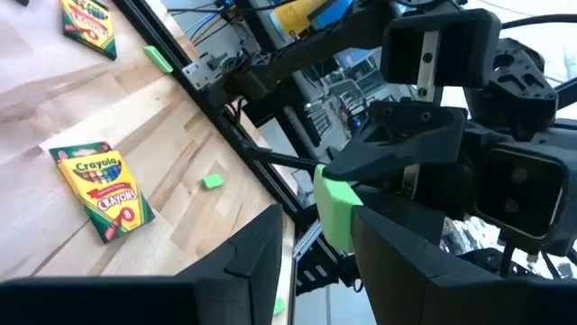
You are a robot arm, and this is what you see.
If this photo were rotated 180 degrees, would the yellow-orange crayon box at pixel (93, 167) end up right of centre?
yes

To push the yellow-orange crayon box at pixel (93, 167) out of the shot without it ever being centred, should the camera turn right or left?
right

